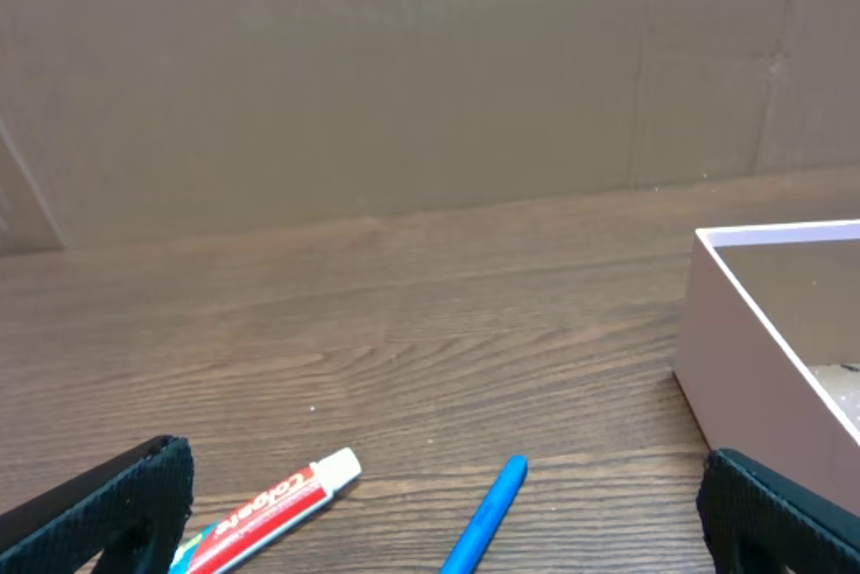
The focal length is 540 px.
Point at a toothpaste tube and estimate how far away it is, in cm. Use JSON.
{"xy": [229, 541], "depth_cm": 25.8}
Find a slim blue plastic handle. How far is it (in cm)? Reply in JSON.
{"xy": [480, 530], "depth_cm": 25.2}
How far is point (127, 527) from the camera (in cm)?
7.7
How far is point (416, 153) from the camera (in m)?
0.583
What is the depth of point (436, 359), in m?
0.388
